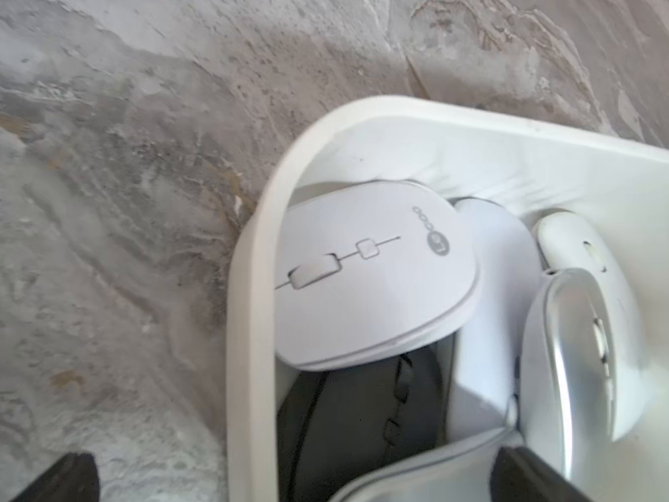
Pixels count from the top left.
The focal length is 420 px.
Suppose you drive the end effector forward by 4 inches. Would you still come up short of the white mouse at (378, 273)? no
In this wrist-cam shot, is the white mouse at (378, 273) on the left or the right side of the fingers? Right, that's it.
